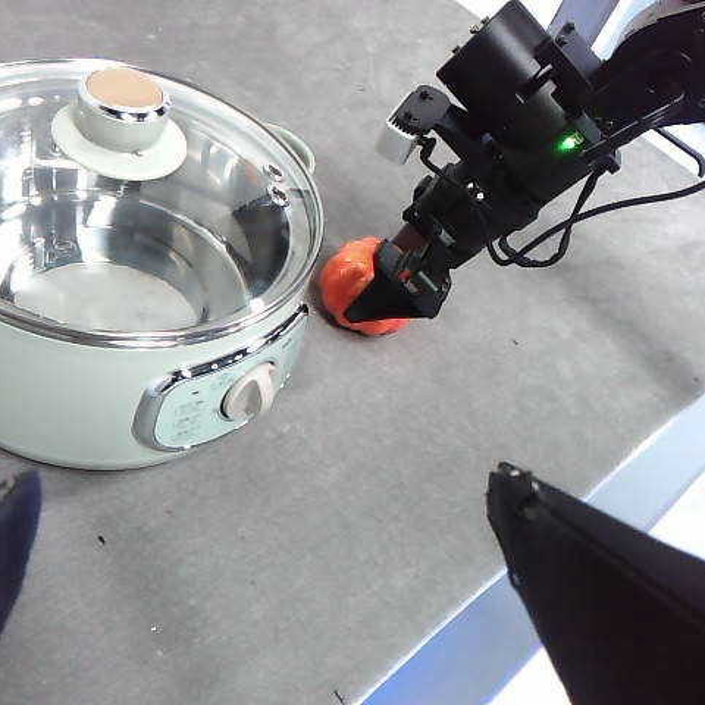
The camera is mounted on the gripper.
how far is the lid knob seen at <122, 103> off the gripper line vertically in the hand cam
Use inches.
up 2.8 in
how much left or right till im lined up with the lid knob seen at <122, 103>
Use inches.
left 2.8 in
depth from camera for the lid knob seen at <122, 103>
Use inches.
13.0 in
